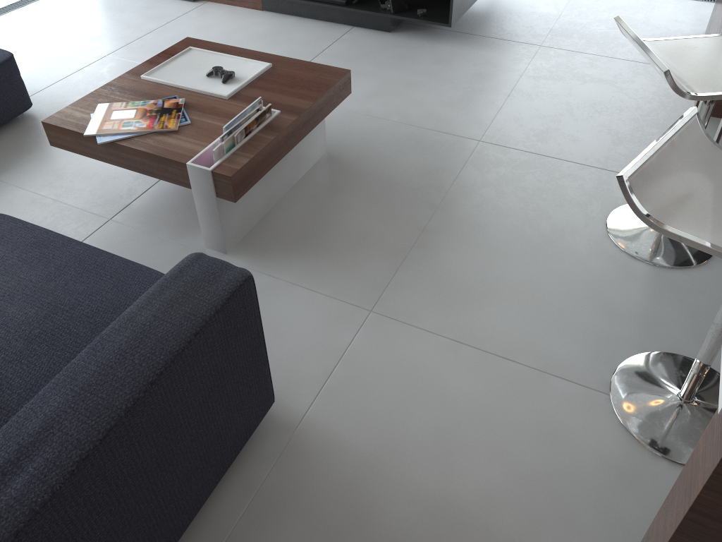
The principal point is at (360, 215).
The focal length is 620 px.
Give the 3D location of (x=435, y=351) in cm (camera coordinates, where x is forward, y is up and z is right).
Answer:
(178, -39, 21)

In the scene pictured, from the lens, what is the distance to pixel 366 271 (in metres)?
2.04

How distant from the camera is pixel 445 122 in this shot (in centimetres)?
278

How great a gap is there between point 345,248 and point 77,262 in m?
0.85

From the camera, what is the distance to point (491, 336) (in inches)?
71.4

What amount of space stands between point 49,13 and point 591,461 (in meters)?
3.94

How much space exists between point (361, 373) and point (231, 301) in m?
0.58

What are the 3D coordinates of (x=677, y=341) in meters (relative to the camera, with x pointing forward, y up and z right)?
(1.79, -0.36, 0.91)

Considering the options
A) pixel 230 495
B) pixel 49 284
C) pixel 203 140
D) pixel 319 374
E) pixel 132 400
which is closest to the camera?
pixel 132 400

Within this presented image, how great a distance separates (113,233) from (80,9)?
2.39 meters

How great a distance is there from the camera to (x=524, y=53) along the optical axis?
3323mm

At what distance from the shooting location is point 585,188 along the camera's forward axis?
2.37m

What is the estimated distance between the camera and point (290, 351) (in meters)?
1.78

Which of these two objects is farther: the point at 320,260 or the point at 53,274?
the point at 320,260

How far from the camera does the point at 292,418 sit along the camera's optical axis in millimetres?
1614

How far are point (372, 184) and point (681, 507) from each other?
161 cm

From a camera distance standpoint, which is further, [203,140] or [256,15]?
[256,15]

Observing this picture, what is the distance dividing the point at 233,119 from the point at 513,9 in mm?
2454

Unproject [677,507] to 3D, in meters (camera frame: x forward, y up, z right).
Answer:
(1.01, -0.47, 0.51)

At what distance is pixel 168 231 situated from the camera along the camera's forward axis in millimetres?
2212

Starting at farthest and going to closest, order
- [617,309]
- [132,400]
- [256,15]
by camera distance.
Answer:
[256,15]
[617,309]
[132,400]

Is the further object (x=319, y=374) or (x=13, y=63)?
(x=13, y=63)

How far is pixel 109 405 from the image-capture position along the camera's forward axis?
1.06m
